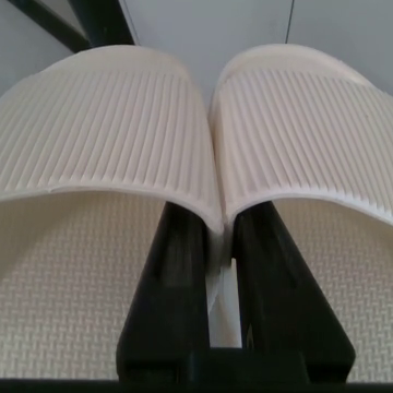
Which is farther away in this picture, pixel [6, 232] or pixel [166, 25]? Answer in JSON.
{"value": "pixel [166, 25]"}
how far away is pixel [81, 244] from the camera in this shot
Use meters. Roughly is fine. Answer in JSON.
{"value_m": 0.18}
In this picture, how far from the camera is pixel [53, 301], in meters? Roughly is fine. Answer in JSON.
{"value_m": 0.16}
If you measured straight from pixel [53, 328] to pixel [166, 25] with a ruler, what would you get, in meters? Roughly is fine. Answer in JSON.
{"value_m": 0.43}
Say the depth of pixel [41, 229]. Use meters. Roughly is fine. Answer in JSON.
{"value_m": 0.18}
